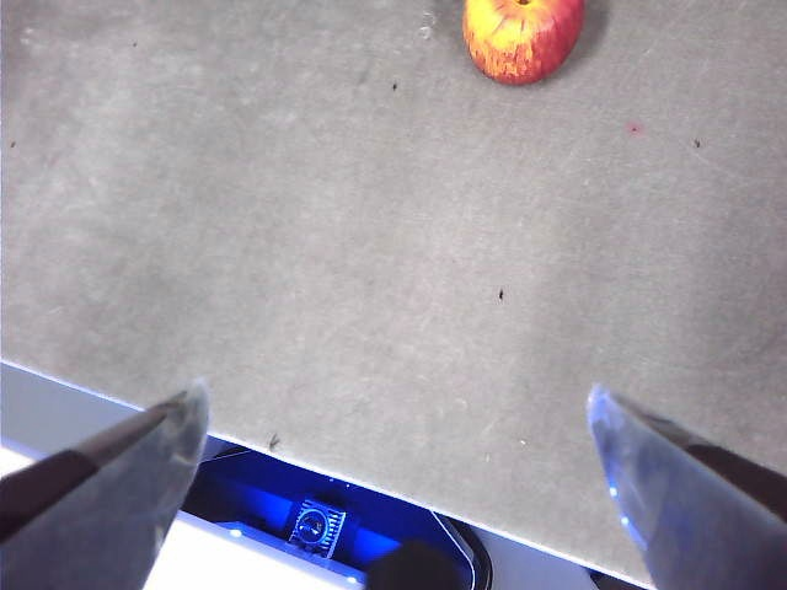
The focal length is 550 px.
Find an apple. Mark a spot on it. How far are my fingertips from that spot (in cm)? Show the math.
Where the fingertips would meet: pixel (402, 400), depth ≈ 13.4 cm
Apple: pixel (520, 39), depth ≈ 31.2 cm
Forward = object depth - fingertip depth = 31.2 - 13.4 = 17.8 cm
Right of the fingertips ≈ 6.6 cm
Down from the fingertips ≈ -16.8 cm
Total distance = √(forward² + right² + down²) = √(17.8² + 6.6² + (-16.8)²) = 25.4 cm
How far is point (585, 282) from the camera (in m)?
0.325
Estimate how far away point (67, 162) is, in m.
0.415
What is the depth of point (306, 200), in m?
0.372
